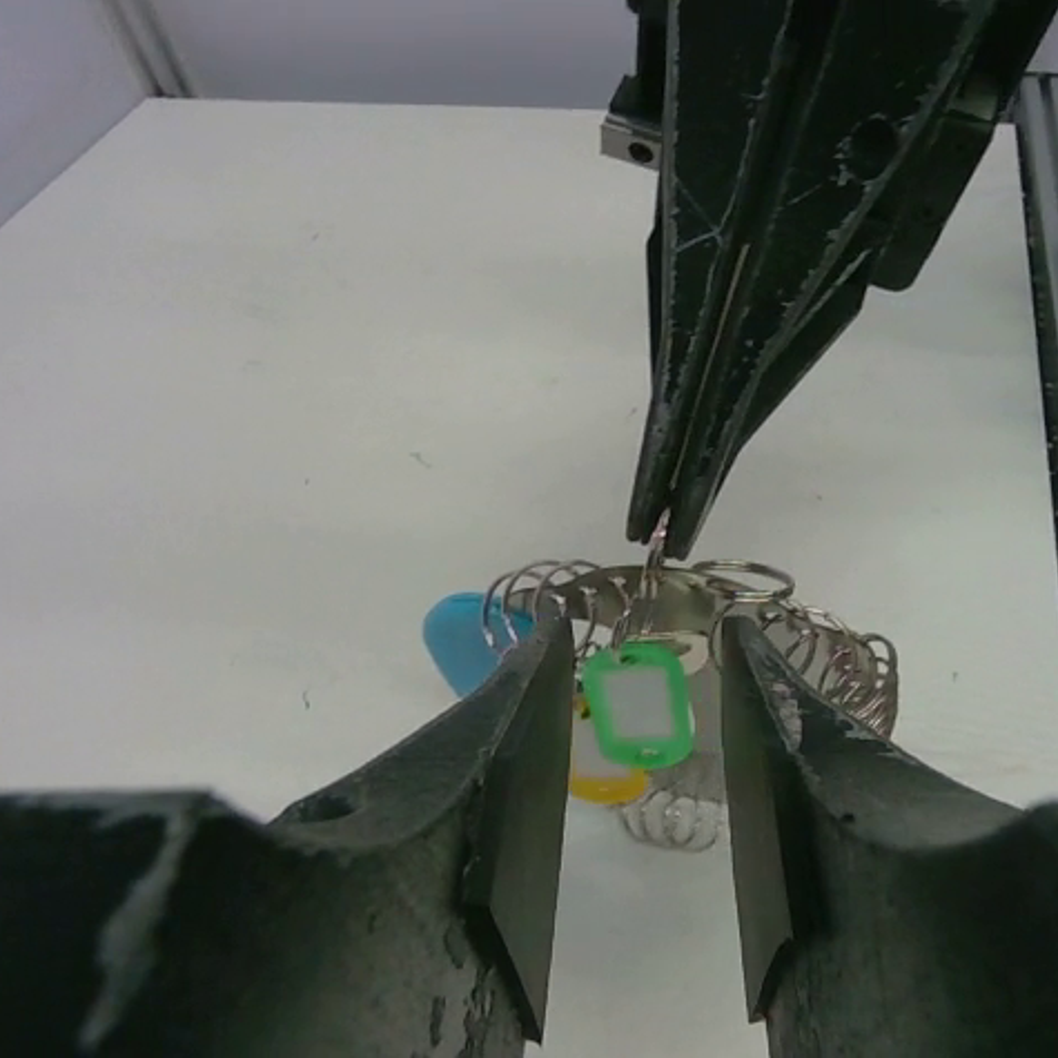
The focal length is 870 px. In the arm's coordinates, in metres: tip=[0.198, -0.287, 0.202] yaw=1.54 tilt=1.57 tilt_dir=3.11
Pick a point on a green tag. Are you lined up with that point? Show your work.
Green tag: pixel (635, 684)
Where the gripper would land if lowered straight down: (667, 746)
Gap right in the image ~ -0.005 m
Gap up in the image ~ 0.008 m
Image right, in the arm's axes = (cos(yaw), sin(yaw)) = (cos(1.54), sin(1.54)) = (0.031, 1.000)
Image up, in the arm's axes = (-sin(yaw), cos(yaw)) = (-1.000, 0.031)
Move = gap right * image right + gap up * image up = -0.005 * (0.031, 1.000) + 0.008 * (-1.000, 0.031) = (-0.008, -0.005) m
Goal = tip + move = (0.198, -0.287) + (-0.008, -0.005) = (0.190, -0.292) m
Distance to move = sqrt((-0.008)**2 + (-0.005)**2) = 0.009 m
Lined up (within 0.02 m)? 0.009 < 0.02, so yes
